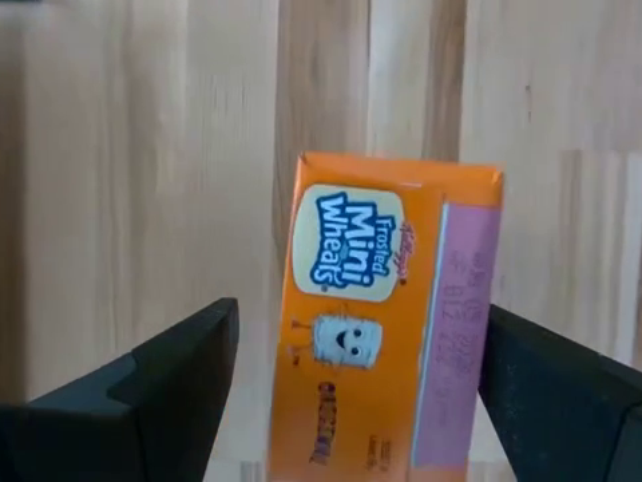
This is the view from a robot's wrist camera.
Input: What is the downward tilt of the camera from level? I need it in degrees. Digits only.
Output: 86
